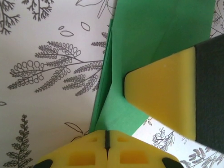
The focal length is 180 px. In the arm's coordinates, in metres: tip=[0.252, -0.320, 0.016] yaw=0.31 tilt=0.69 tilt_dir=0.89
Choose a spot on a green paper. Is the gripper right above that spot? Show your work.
Green paper: at (160, 20)
Spot straight below the gripper: (104, 136)
Gap right in the picture ~ 0.042 m
Gap up in the picture ~ 0.065 m
Picture right, in the arm's axes = (cos(yaw), sin(yaw)) = (cos(0.31), sin(0.31)) = (0.952, 0.305)
Picture up, in the arm's axes = (-sin(yaw), cos(yaw)) = (-0.305, 0.952)
Move = gap right * picture right + gap up * picture up = 0.042 * (0.952, 0.305) + 0.065 * (-0.305, 0.952) = (0.020, 0.075) m
New position = tip + move = (0.252, -0.320) + (0.020, 0.075) = (0.272, -0.245) m
Length of the move = sqrt(0.020**2 + 0.075**2) = 0.078 m
Lined up (within 0.02 m)? 0.078 >= 0.02, so no
